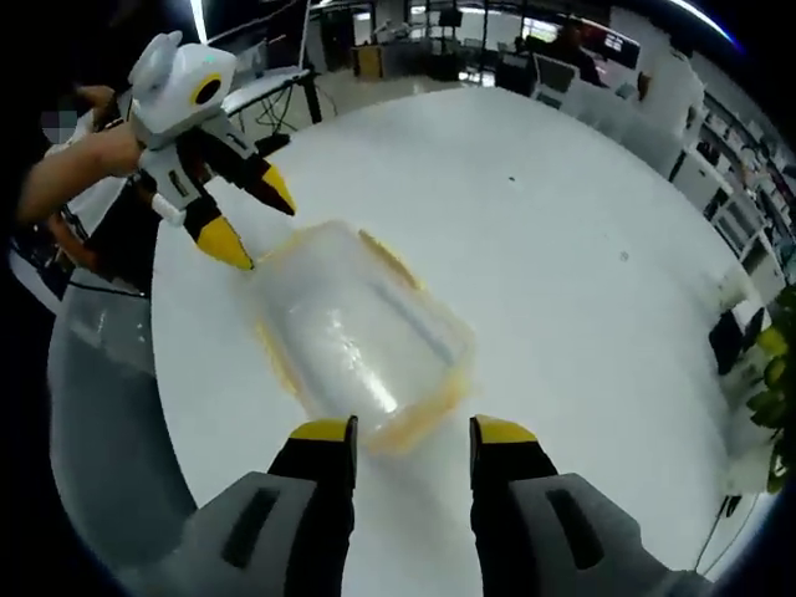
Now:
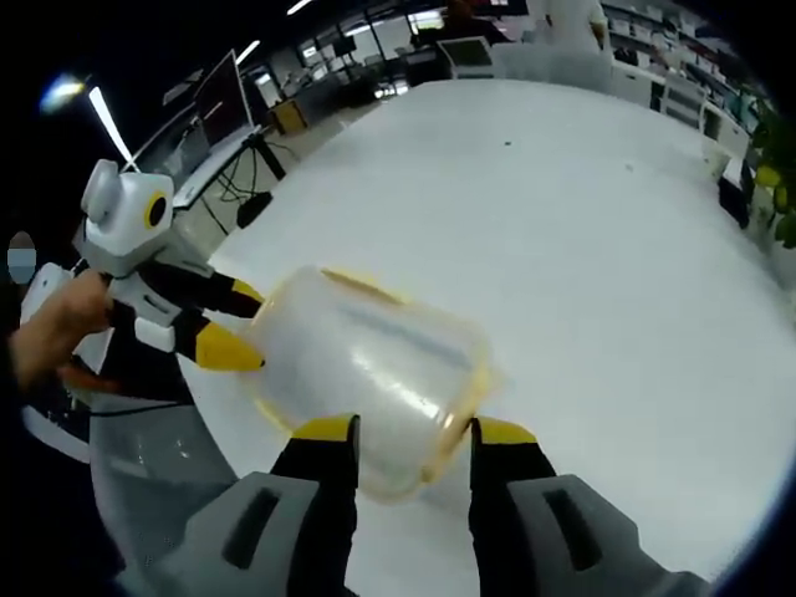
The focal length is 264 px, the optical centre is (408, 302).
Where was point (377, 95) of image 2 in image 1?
[460, 76]
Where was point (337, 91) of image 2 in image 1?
[425, 57]
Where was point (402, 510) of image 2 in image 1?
[239, 445]
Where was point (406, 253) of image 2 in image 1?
[345, 245]
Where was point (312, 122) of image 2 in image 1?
[390, 75]
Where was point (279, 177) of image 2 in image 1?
[314, 121]
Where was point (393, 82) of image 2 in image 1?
[482, 72]
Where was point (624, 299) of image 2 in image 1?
[512, 384]
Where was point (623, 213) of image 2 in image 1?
[581, 299]
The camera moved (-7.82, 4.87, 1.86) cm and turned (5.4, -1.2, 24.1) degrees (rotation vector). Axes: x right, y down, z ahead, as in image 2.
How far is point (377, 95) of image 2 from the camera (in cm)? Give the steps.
Same point in image 1: (460, 76)
Lens distortion: too large to triangulate
Depth by eye ~ 358.8 cm
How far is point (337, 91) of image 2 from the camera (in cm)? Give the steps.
Same point in image 1: (425, 57)
Lens distortion: too large to triangulate
Depth by eye ~ 355.1 cm
